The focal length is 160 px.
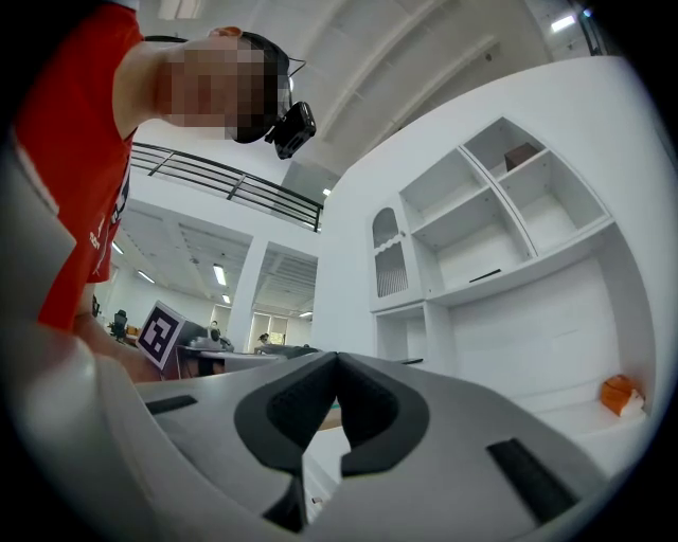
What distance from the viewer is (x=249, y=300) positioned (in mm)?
1595

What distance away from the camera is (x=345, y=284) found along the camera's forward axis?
1.493 metres

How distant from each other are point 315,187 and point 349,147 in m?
1.504

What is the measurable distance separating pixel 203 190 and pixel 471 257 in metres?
3.305

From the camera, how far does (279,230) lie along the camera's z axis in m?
2.078

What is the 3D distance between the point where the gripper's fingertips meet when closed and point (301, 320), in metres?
6.614

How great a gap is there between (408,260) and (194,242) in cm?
342.2

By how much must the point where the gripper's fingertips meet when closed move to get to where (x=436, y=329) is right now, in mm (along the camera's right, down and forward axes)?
(370, 176, 424)

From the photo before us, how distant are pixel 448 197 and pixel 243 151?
381.8 centimetres

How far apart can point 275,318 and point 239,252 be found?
419.3 centimetres

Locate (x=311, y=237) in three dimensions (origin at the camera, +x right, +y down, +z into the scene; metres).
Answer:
(-0.428, -0.471, 2.326)

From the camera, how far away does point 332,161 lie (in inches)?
134.00

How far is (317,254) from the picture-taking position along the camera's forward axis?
229.0cm

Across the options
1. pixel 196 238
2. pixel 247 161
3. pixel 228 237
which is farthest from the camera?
pixel 247 161

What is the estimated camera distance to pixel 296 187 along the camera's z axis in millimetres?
3556

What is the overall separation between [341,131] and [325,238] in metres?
3.174

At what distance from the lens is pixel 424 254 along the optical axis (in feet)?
2.222

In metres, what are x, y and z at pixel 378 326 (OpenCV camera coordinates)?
(0.178, 0.270, 0.716)

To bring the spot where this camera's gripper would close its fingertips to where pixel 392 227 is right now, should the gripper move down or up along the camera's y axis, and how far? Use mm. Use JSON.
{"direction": "up", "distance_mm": 270}

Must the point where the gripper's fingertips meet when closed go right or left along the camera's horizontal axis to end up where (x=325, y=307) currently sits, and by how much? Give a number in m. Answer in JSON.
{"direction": "left", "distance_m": 0.157}

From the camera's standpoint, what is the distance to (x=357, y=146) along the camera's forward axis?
3.599m

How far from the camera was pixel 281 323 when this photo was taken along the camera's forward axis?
6.034 m

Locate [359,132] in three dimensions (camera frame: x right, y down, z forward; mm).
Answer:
(474, -3432, 3281)

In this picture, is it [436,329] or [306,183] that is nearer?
[436,329]

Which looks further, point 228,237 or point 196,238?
point 196,238

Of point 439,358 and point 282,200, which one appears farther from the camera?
point 282,200

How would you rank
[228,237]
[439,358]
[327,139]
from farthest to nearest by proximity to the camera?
[327,139] → [228,237] → [439,358]
